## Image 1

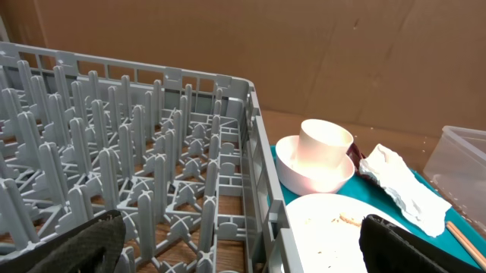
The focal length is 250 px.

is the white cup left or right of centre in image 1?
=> Right.
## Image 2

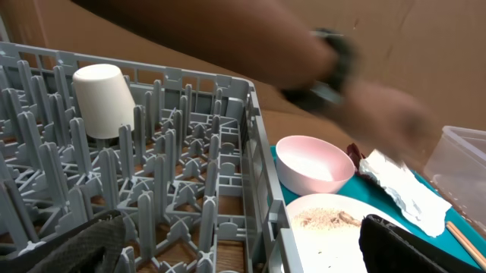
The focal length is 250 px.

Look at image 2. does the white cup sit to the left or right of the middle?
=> Left.
